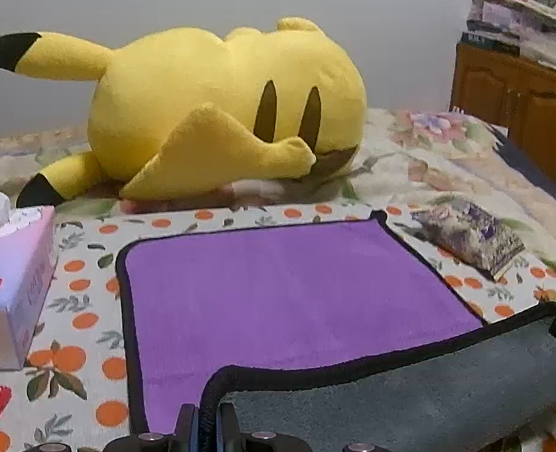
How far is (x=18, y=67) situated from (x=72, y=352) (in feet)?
1.272

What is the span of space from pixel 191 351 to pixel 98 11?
1.440 metres

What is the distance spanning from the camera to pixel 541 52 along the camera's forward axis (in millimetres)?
1358

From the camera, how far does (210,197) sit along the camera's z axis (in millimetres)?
560

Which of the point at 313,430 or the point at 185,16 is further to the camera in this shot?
the point at 185,16

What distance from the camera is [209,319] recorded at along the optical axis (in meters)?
0.324

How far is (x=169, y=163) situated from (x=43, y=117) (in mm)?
1218

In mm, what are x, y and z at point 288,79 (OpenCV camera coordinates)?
(18, -194, 571)

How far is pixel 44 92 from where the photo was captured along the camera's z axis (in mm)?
1387

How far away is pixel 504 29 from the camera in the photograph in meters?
1.537

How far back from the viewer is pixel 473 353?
222 millimetres

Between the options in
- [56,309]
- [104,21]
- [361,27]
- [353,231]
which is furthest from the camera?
[361,27]

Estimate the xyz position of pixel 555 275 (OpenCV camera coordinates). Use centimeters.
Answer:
(33.5, 4.1, 46.3)

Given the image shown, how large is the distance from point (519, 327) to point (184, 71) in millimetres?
453

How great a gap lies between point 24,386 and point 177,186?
1.021 feet

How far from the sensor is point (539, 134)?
1425mm

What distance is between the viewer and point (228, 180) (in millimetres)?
531

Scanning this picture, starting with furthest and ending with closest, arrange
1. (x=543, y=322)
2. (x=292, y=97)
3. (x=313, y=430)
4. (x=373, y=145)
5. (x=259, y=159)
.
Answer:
(x=373, y=145)
(x=292, y=97)
(x=259, y=159)
(x=543, y=322)
(x=313, y=430)

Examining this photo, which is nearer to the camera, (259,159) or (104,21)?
(259,159)

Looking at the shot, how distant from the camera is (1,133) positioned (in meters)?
1.387

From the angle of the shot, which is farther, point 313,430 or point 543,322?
point 543,322

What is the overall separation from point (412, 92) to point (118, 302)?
179.0 cm

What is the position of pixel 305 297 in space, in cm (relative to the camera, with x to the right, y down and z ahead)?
(2.3, 5.7, 36.4)
